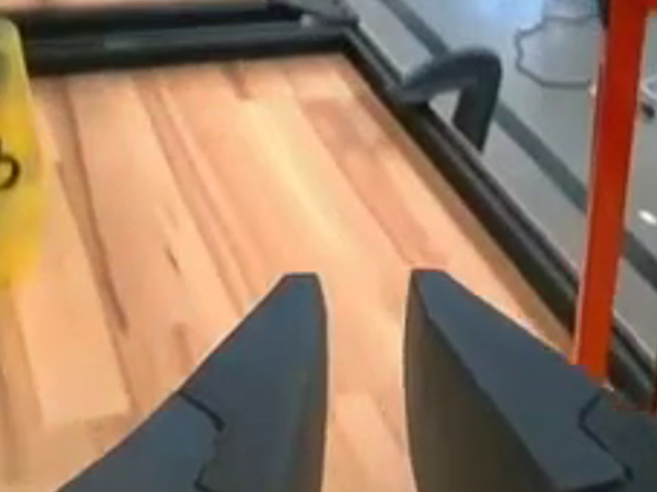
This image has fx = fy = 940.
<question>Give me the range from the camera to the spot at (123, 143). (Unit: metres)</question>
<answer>Somewhere near 0.620 metres.</answer>
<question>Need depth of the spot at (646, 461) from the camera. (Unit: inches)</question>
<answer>Looks like 2.6 inches.</answer>
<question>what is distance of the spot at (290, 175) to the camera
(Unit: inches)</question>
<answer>That's 24.5 inches.</answer>
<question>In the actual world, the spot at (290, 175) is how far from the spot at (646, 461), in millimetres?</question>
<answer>Close to 562 millimetres.</answer>
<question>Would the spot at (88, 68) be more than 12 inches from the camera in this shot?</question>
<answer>Yes.</answer>
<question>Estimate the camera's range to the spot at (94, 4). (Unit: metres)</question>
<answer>It's about 0.721 metres away.</answer>
